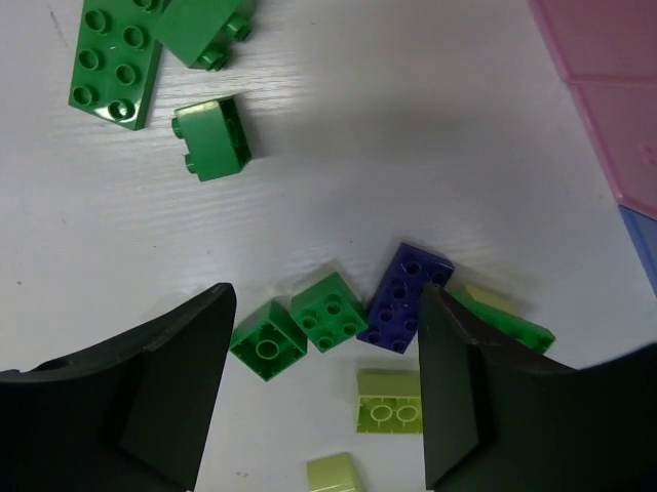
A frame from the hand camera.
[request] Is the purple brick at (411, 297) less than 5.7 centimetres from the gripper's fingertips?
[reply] Nope.
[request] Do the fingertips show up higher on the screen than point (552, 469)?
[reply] Yep.
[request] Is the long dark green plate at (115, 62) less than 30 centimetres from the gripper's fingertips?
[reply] Yep.
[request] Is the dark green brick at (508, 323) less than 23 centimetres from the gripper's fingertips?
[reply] Yep.
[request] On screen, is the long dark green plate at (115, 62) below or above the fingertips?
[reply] Above.
